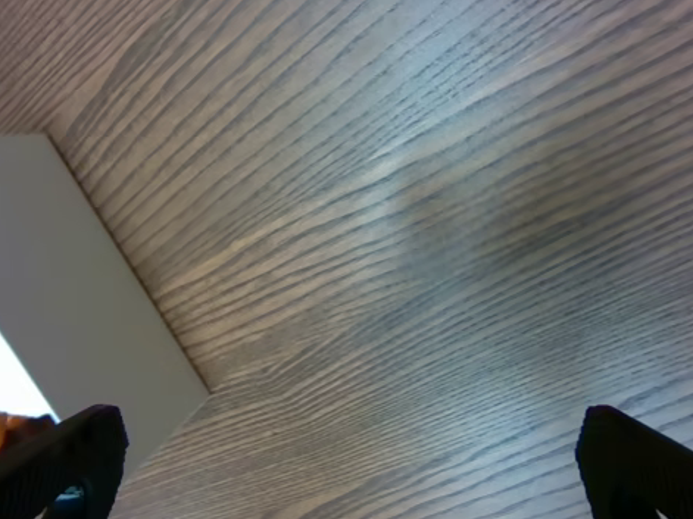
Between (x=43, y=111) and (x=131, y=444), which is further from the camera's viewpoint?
(x=43, y=111)

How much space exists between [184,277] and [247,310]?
4.4 centimetres

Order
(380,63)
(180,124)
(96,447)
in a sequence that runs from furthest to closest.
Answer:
(180,124) > (380,63) > (96,447)

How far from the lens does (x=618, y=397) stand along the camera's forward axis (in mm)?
234

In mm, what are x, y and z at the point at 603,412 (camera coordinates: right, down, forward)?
(47, 28, 88)

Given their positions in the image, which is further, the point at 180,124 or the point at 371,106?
the point at 180,124

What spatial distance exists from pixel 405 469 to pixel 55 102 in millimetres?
297

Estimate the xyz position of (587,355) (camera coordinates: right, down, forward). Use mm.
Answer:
(118, 47, 232)

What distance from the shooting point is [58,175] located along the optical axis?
279mm

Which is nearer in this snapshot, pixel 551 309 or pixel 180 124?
pixel 551 309

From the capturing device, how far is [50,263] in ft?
0.831

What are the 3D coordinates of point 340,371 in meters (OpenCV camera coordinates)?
(-0.003, 0.064, 0.273)

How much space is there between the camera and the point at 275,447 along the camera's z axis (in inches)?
11.87

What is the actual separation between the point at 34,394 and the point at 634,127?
1.021ft

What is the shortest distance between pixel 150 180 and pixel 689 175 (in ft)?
0.876

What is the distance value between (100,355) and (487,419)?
0.210m

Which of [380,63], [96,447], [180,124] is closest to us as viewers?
[96,447]

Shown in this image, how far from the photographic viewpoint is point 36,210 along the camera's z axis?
25.9 centimetres

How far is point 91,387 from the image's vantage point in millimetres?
240

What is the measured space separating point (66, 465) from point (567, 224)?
210 millimetres

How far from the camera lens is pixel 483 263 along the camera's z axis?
9.21 inches

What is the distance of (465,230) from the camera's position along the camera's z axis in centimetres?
23.2

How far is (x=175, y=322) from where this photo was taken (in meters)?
0.296
